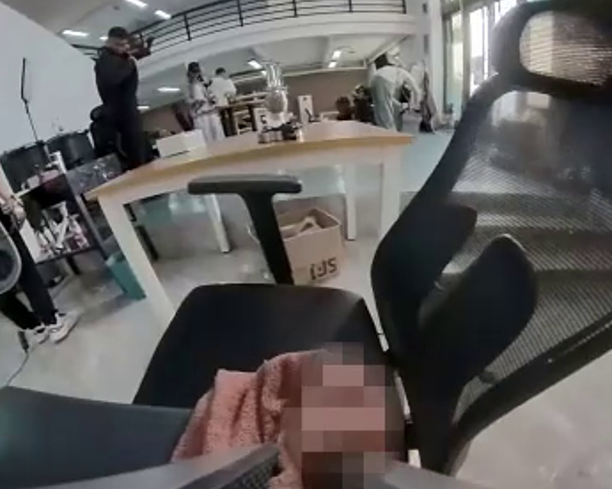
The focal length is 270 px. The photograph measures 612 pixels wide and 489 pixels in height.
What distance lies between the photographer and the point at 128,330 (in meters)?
1.297

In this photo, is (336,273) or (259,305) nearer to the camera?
(259,305)

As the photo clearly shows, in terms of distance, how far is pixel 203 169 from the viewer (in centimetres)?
75.6

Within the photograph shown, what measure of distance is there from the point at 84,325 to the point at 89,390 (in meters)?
0.642

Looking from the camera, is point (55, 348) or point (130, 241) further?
point (55, 348)

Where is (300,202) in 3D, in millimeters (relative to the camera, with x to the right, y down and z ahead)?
(-35, -274, 1818)

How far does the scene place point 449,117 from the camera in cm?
517.4

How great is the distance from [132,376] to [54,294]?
5.715 feet

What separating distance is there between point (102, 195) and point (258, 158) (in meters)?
0.531

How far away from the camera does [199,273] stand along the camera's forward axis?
5.580ft

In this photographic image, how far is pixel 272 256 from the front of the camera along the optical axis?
0.686 m

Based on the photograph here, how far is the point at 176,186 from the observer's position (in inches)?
30.63

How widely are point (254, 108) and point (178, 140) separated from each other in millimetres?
2993

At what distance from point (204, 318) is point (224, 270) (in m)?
1.143

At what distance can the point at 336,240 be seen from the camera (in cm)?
138.4

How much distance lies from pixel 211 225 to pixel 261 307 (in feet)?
4.750

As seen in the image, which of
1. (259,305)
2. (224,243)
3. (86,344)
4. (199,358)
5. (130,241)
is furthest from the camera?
(224,243)

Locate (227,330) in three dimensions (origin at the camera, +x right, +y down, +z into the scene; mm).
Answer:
(-169, 178, 544)

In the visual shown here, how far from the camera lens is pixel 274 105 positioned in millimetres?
742

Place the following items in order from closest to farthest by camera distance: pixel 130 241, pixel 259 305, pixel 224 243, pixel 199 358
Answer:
pixel 199 358, pixel 259 305, pixel 130 241, pixel 224 243

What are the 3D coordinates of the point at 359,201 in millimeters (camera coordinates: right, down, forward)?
(361, -304, 1891)

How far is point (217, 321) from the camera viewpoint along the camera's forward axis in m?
0.569
